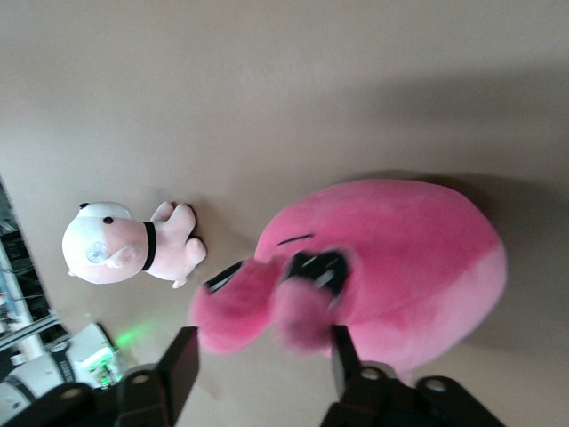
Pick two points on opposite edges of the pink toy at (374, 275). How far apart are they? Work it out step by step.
Physical size ~ 16.0 cm
Opposite edges: (253, 257), (499, 294)
Size in the image = sqrt((499 - 253)**2 + (294 - 257)**2) = 249 px
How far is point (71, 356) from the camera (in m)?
1.008
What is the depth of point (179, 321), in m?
0.704
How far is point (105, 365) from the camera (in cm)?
105.6
